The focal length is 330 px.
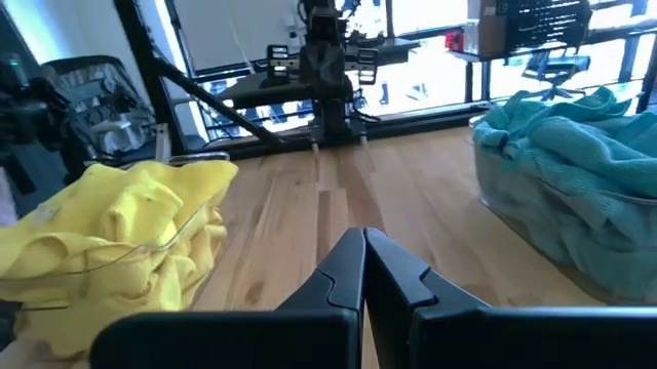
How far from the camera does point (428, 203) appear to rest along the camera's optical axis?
18.47 inches

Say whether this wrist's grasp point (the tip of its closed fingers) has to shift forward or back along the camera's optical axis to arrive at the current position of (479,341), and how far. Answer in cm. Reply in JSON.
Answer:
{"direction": "back", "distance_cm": 7.1}

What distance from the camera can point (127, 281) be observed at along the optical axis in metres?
0.266

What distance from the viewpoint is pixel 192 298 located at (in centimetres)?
35.4

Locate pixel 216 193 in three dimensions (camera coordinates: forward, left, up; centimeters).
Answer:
(38.1, 13.5, -0.9)

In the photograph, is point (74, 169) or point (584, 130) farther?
point (74, 169)

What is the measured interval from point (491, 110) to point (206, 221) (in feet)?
1.235

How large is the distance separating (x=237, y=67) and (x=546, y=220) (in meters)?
2.911

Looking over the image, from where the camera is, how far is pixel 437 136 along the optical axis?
0.714m

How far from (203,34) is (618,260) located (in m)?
3.072

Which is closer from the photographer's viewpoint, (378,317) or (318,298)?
(318,298)

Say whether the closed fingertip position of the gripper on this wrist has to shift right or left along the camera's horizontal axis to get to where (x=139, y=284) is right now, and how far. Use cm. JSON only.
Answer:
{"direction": "left", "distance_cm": 17.2}

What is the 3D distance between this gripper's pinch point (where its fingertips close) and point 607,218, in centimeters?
24.4

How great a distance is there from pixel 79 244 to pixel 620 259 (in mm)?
414

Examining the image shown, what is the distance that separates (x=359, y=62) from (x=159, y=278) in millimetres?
444

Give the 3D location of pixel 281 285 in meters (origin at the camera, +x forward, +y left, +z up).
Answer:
(0.361, 0.057, -0.108)

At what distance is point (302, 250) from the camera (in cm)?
41.4

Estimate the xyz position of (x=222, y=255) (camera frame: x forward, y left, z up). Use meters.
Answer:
(0.428, 0.144, -0.090)

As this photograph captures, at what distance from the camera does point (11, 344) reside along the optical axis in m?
0.334

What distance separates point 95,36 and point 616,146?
3.024m

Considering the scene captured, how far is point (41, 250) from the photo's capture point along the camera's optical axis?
0.801 ft

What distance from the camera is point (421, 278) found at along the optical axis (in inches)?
2.78

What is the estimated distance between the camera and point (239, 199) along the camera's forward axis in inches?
22.59

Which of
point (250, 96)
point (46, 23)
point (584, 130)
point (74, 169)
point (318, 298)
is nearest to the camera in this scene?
point (318, 298)

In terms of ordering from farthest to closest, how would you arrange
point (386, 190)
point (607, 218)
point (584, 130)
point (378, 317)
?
point (386, 190), point (584, 130), point (607, 218), point (378, 317)

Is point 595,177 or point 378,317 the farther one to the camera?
point 595,177

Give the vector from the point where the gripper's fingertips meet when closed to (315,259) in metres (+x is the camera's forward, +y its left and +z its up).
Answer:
(0.284, 0.033, -0.069)
